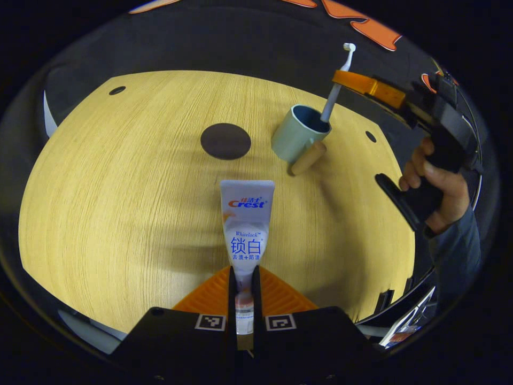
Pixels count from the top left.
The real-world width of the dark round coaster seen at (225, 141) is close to 115 millimeters.
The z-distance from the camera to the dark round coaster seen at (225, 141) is 362 millimeters.
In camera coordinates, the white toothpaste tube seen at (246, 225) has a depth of 132 millimeters.
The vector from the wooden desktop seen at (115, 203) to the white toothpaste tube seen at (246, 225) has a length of 282 millimeters.
